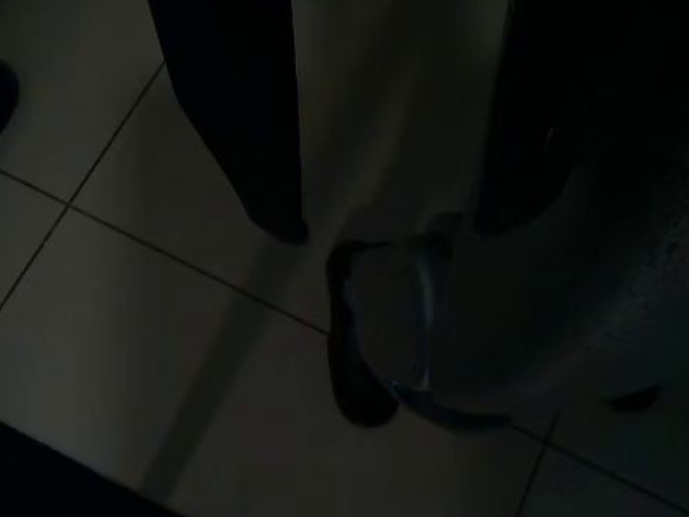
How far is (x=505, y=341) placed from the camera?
0.193m

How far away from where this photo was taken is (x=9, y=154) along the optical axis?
67.2cm

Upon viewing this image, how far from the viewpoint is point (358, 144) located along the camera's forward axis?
0.669 metres

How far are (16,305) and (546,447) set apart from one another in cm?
58.5

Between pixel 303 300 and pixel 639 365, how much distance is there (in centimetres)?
47.5

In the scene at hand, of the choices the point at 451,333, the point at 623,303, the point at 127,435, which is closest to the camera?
the point at 623,303

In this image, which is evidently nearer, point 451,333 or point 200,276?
point 451,333

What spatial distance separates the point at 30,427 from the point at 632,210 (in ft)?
2.011

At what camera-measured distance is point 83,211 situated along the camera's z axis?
64.8 centimetres

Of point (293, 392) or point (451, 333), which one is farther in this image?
point (293, 392)

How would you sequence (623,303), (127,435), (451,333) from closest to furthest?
(623,303)
(451,333)
(127,435)

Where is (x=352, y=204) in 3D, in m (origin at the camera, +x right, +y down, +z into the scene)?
(0.009, -0.060, 0.648)

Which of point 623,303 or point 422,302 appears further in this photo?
point 422,302

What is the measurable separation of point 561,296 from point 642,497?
0.532 meters

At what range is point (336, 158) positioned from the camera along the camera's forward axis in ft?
2.182

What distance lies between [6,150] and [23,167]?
34 millimetres

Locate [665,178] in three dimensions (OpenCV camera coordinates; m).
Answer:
(0.061, -0.015, 0.109)

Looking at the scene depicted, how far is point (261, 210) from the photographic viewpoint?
95 mm

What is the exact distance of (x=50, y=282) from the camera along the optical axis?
61.9 cm

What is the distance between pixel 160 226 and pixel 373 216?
0.792ft

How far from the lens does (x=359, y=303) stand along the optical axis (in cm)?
37.4

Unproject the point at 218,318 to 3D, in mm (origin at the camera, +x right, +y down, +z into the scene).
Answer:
(-134, 64, 606)

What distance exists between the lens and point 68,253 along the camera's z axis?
631mm
